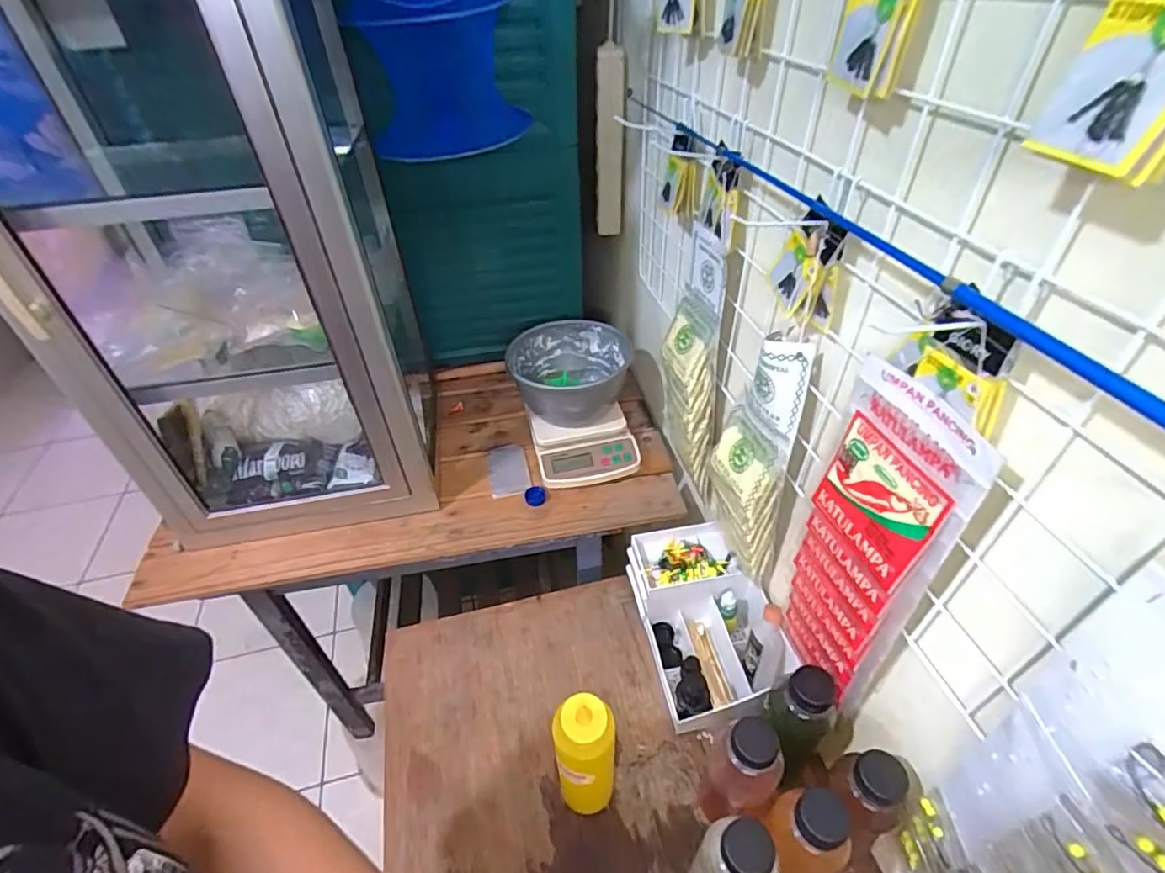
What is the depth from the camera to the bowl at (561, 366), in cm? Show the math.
Edge pixels: (504, 359), (632, 359)
True size parallel to the image plane ≈ 21.1 cm
Apparent size = 632 - 504 = 128 px
Focal length ≈ 560 px
Depth = focal length × true size / apparent size = 560 × 21.1 / 128 = 92.3 cm
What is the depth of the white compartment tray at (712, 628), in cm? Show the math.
Edge pixels: (684, 526), (743, 716)
True size parallel to the image plane ≈ 26.3 cm
Apparent size = √((743 - 684)² + (716 - 526)²) = 199 px
Depth = focal length × true size / apparent size = 560 × 26.3 / 199 = 74.0 cm
